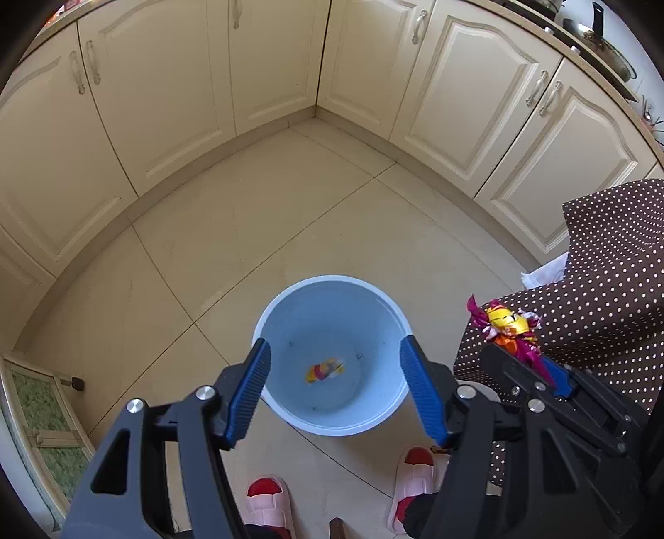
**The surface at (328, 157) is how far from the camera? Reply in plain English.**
I'd estimate 931 millimeters.

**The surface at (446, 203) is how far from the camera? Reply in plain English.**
I'd estimate 904 millimeters.

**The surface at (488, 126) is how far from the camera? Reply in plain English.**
I'd estimate 591 millimeters.

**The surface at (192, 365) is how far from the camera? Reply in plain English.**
I'd estimate 533 millimeters.

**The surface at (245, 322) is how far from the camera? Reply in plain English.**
I'd estimate 605 millimeters.

